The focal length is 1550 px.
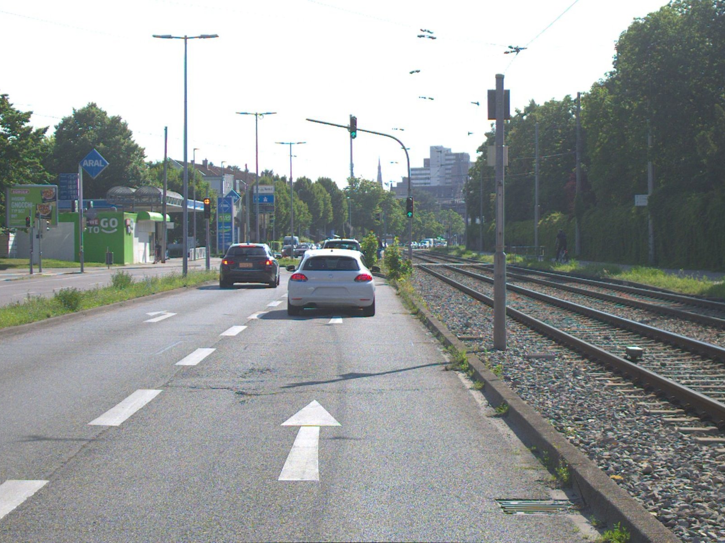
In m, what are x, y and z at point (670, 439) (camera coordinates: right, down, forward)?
(2.31, 1.25, 11.65)

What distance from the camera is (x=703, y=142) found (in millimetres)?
69210

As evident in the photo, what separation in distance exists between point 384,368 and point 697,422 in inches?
242

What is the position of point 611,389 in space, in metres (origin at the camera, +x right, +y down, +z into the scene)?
(2.47, 1.17, 15.48)

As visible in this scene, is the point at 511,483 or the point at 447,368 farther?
the point at 447,368

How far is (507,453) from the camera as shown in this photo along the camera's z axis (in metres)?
11.3

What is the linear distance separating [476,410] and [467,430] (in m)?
1.38

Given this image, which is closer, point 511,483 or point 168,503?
point 168,503

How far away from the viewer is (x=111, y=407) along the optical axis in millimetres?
14035

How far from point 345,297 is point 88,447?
1917cm

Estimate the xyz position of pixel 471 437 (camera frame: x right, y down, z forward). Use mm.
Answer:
(850, 1288, 12144)

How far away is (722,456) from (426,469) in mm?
2035

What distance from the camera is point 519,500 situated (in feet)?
30.6

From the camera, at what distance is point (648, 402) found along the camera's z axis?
14.3 m

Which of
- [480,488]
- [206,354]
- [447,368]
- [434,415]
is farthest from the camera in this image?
[206,354]

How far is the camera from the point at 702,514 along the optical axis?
8.30m

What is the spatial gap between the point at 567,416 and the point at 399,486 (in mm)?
3783

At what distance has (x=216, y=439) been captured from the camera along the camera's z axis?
12050mm

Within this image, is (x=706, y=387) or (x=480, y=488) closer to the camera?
(x=480, y=488)

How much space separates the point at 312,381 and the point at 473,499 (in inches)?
296

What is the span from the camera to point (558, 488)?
32.2ft

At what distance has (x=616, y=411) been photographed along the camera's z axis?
1368 cm

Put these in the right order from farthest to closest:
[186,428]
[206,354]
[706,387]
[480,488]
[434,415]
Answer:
[206,354], [706,387], [434,415], [186,428], [480,488]
